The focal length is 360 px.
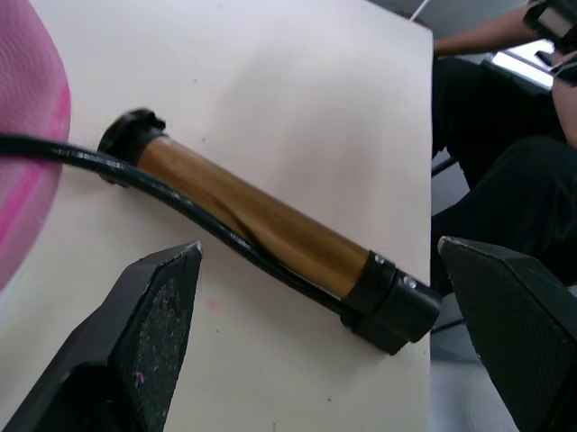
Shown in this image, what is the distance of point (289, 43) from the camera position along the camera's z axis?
1.217 feet

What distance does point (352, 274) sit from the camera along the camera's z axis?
0.172 meters

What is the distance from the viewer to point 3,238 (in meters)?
0.106

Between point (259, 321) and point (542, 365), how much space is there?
0.139m

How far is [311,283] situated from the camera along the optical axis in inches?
7.08

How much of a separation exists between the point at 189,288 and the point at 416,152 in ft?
0.948

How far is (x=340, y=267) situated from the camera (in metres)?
0.173

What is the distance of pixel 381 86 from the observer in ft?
1.247

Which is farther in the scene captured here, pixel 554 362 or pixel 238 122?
pixel 238 122

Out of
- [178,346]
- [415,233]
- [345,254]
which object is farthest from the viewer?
[415,233]

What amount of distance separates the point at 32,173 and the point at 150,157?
70mm

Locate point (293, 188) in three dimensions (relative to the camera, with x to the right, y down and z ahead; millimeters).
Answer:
(2, -18, 250)

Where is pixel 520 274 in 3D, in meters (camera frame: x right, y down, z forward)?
(0.046, 0.012, 0.071)

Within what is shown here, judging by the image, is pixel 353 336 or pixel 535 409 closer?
pixel 535 409

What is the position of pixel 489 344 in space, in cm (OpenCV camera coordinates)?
(4.4, 2.9, 7.9)

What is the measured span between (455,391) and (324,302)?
0.713ft

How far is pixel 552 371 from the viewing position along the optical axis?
6.0cm

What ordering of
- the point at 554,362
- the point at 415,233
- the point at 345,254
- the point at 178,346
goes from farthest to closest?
the point at 415,233 → the point at 345,254 → the point at 178,346 → the point at 554,362

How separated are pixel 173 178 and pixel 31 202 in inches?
2.87

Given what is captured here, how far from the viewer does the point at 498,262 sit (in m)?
0.077

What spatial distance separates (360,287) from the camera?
172 mm

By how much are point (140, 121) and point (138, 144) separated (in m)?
0.017

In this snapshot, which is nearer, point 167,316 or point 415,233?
point 167,316
